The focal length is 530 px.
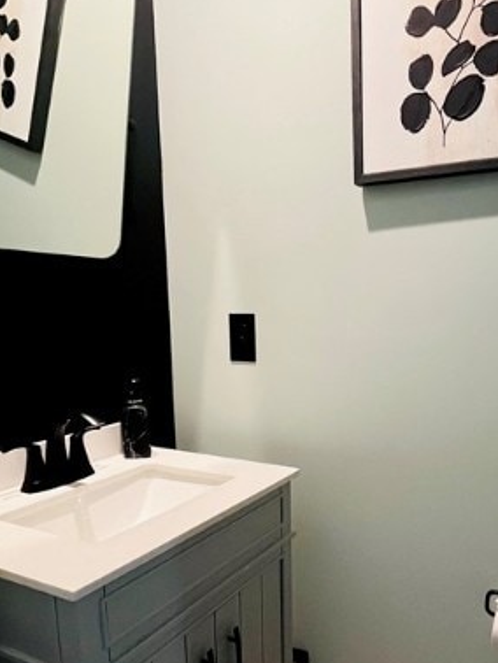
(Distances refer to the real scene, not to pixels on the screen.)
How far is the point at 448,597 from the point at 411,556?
0.13 metres

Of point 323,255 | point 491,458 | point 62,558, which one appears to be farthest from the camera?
point 323,255

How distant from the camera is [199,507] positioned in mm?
1016

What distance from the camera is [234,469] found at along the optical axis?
49.9 inches

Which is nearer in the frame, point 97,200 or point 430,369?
point 430,369

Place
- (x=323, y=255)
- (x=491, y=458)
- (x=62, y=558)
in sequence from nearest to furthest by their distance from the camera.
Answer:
(x=62, y=558)
(x=491, y=458)
(x=323, y=255)

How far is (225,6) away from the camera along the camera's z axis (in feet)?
4.93

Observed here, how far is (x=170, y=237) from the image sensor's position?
1.63m

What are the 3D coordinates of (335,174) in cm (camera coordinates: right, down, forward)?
(23, -37, 134)

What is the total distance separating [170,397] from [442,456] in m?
0.84

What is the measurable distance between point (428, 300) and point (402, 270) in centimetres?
10

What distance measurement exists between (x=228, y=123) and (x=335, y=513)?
1.07 meters

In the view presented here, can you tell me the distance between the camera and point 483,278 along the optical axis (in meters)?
1.14

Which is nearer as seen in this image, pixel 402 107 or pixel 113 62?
pixel 402 107

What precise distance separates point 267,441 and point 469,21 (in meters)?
1.08

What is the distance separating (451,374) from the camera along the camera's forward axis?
118cm

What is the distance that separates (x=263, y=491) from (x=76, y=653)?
464mm

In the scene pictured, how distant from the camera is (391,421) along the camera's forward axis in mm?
1269

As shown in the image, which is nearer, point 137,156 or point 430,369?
point 430,369

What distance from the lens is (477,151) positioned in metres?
1.12

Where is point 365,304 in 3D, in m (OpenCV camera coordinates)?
(0.30, -0.06, 1.30)

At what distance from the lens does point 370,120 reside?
126cm

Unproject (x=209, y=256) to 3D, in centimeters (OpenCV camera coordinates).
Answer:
(-9, -19, 156)
